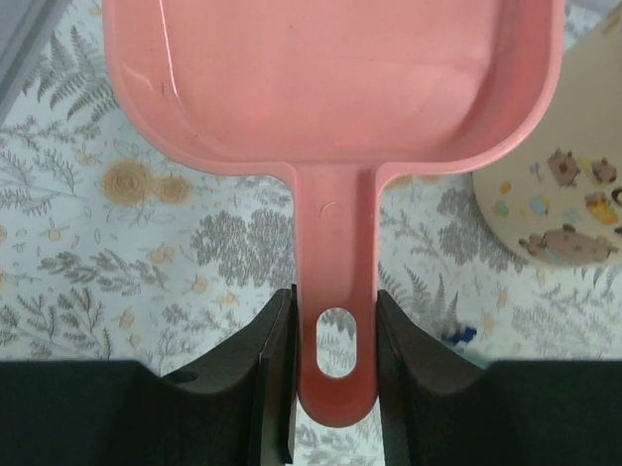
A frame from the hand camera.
(1) Which is the more faraway one, the spot at pixel 319,284 or the spot at pixel 395,229?
Solution: spot at pixel 395,229
(2) Identify whichever of the spot at pixel 286,25 and the spot at pixel 574,39 lies farther from the camera.
Solution: spot at pixel 574,39
(3) Work out how far the spot at pixel 264,293 is from the camera's viewpoint. In mm, please. Leave out the unit.
Solution: 419
(4) Which is more close to camera, the spot at pixel 199,158 or the spot at pixel 76,350?
Solution: spot at pixel 199,158
(5) Give the 3D distance separating the spot at pixel 199,158 and the spot at pixel 319,284. In mm, please. Leave out the unit.
Solution: 52
(6) The spot at pixel 76,350 is how far from the spot at pixel 264,293 in mm? Leave out the unit.
Solution: 166
